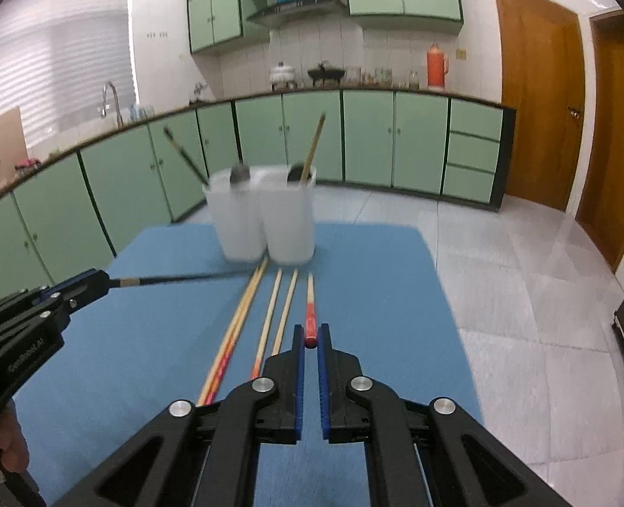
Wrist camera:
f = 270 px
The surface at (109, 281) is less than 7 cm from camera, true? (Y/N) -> N
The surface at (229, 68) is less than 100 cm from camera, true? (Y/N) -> N
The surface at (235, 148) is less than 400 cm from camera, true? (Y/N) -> Y
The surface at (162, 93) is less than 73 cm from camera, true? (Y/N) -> N
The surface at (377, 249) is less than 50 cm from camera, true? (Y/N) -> Y
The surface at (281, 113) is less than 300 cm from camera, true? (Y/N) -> Y
